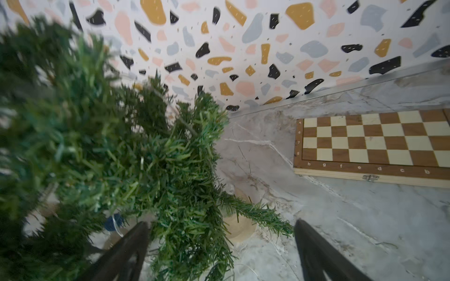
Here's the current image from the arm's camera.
For the fingertips to be even with the chessboard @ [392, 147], the arm must advance 172 millimeters.
Relative to my fingers, the chessboard is on my right.
